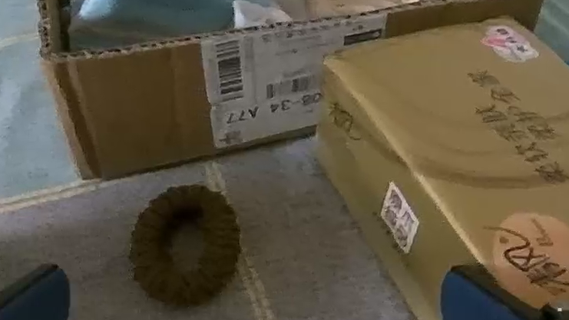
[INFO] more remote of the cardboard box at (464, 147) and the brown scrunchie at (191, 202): The brown scrunchie
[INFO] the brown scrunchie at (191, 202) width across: 40 millimeters
